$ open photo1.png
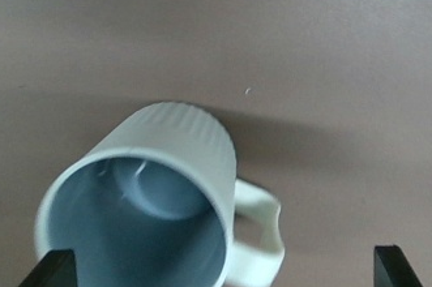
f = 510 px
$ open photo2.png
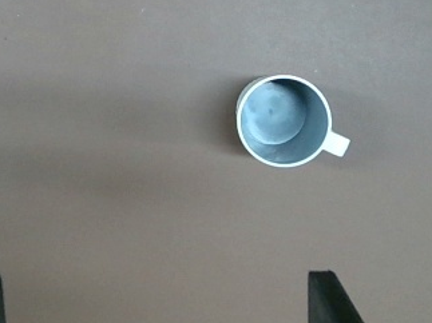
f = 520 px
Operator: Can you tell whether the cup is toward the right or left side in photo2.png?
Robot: right
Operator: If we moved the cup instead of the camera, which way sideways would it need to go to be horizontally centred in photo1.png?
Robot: right
